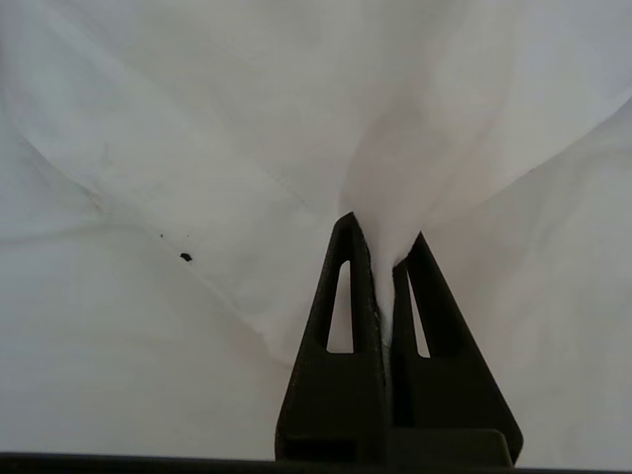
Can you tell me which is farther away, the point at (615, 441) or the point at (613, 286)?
The point at (613, 286), I'd say.
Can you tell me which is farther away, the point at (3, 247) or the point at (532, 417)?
The point at (3, 247), I'd say.
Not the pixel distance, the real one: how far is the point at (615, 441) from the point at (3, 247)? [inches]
Roughly 9.1 inches.
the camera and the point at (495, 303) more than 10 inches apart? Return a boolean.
False
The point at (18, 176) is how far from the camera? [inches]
Its depth is about 7.0 inches.
